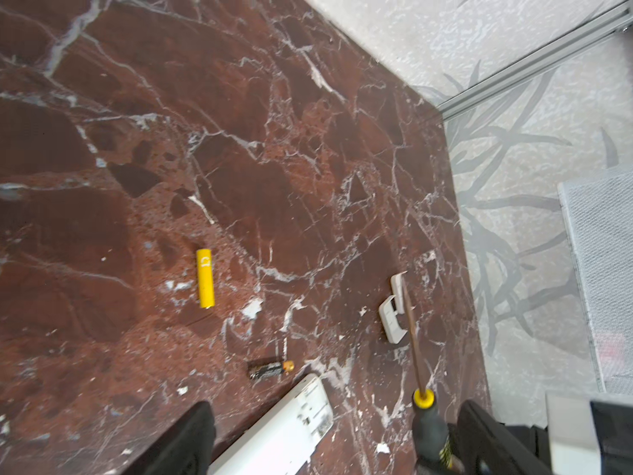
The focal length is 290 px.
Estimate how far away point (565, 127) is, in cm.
58.8
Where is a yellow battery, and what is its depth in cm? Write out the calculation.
Position in the image: (202, 254)
Edges: (203, 249), (207, 307)
Size in pixels = √((207 − 203)² + (307 − 249)²) = 58 px
Actual size ≈ 4.3 cm
Depth = focal length × actual size / size in pixels = 290 × 4.3 / 58 = 21.5 cm
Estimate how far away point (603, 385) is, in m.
0.491
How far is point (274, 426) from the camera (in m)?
0.239
